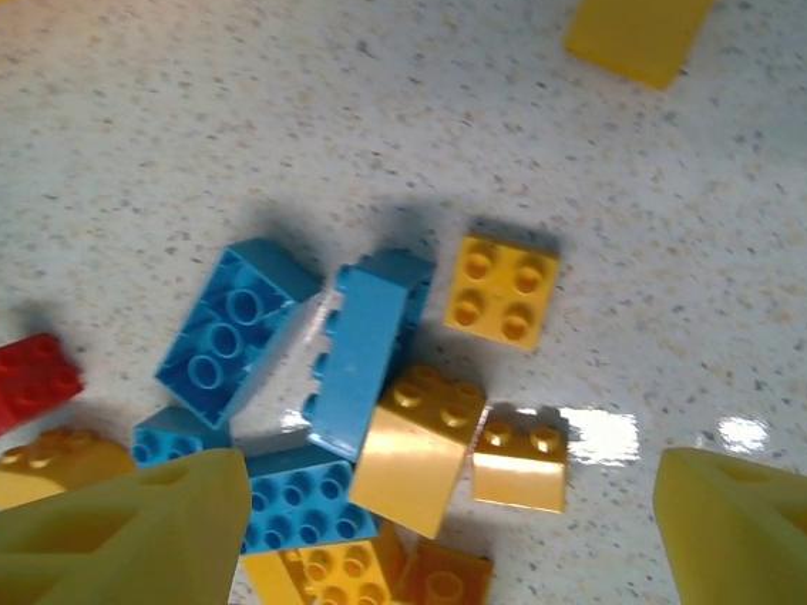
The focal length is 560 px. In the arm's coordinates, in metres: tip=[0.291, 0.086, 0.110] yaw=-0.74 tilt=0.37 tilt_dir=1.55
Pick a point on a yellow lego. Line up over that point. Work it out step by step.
Yellow lego: pixel (426, 419)
Spot straight below the gripper: (517, 330)
Gap right in the picture ≈ -0.027 m
Gap up in the picture ≈ -0.026 m
Picture right, in the arm's axes = (cos(yaw), sin(yaw)) = (cos(-0.74), sin(-0.74)) = (0.738, -0.674)
Picture up, in the arm's axes = (-sin(yaw), cos(yaw)) = (0.674, 0.738)
Move = gap right * picture right + gap up * picture up = -0.027 * (0.738, -0.674) + (-0.026) * (0.674, 0.738) = (-0.037, -0.001) m
Goal = tip + move = (0.291, 0.086) + (-0.037, -0.001) = (0.254, 0.085) m
Distance to move = sqrt((-0.037)^2 + (-0.001)^2) = 0.037 m
Lined up before moving (within 0.02 m)? 0.037 >= 0.02, so no
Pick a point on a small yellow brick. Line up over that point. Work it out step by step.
Small yellow brick: pixel (520, 469)
Spot straight below the gripper: (517, 330)
Gap right in the picture ≈ 0.001 m
Gap up in the picture ≈ -0.047 m
Picture right, in the arm's axes = (cos(yaw), sin(yaw)) = (cos(-0.74), sin(-0.74)) = (0.738, -0.674)
Picture up, in the arm's axes = (-sin(yaw), cos(yaw)) = (0.674, 0.738)
Move = gap right * picture right + gap up * picture up = 0.001 * (0.738, -0.674) + (-0.047) * (0.674, 0.738) = (-0.031, -0.035) m
Goal = tip + move = (0.291, 0.086) + (-0.031, -0.035) = (0.260, 0.051) m
Distance to move = sqrt((-0.031)^2 + (-0.035)^2) = 0.047 m
Lined up before moving (within 0.02 m)? 0.047 >= 0.02, so no
